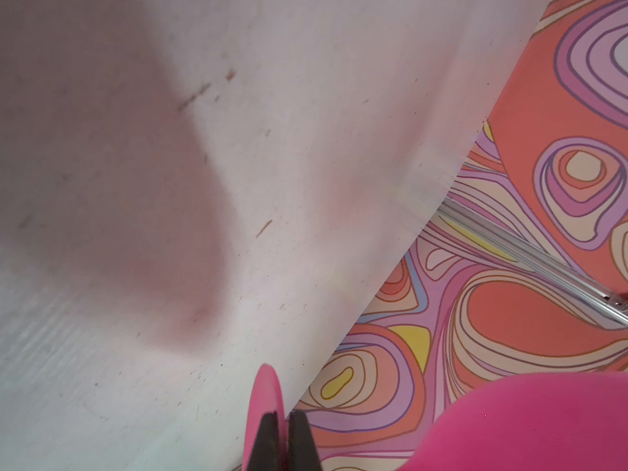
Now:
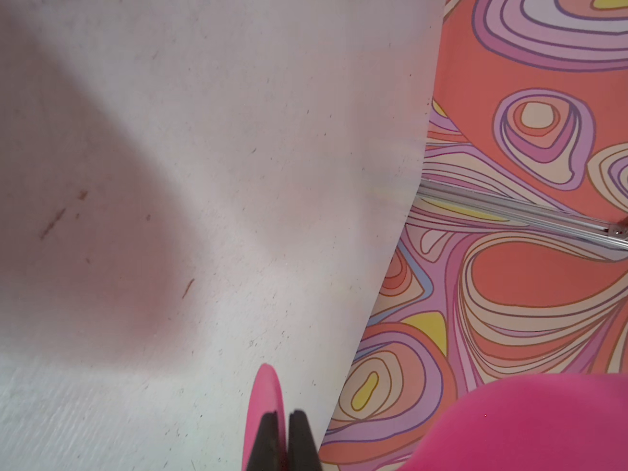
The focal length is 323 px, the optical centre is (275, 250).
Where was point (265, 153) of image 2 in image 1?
[371, 109]
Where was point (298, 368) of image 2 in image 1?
[300, 344]
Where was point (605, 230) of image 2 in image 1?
[606, 298]
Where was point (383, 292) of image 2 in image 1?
[379, 295]
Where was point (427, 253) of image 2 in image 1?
[430, 270]
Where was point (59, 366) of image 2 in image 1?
[139, 269]
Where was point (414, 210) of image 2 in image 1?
[429, 225]
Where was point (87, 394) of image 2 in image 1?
[150, 309]
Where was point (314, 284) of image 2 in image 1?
[343, 267]
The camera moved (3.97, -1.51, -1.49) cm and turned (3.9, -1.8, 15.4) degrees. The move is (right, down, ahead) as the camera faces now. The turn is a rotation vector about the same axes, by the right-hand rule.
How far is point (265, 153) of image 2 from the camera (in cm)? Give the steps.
Same point in image 1: (371, 109)
Lens distortion: small, but non-square pixels can throw off triangulation
Depth ≈ 17.5 cm
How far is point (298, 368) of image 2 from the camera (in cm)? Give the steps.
Same point in image 1: (300, 344)
Lens distortion: small, but non-square pixels can throw off triangulation
Depth ≈ 36.4 cm
